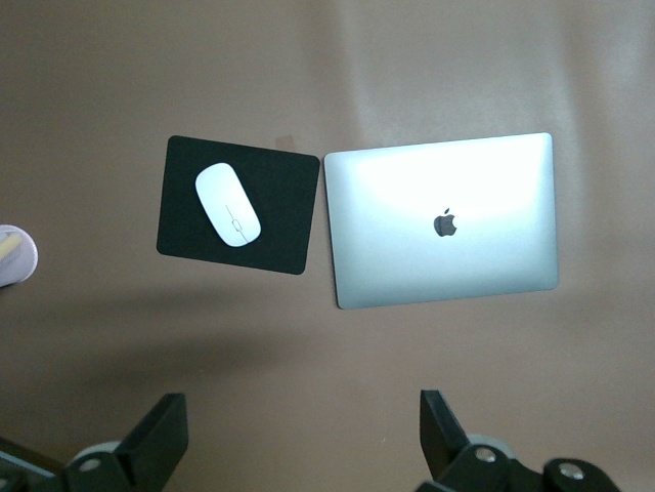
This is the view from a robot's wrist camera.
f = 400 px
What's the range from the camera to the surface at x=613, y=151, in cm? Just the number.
52.3
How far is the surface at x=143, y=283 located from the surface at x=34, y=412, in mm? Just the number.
251
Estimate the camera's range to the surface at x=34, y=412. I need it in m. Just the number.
0.564
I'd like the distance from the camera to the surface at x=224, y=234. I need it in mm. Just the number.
519
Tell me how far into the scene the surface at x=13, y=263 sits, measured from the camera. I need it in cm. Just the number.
51.7
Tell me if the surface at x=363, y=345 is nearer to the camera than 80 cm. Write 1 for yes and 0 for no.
1
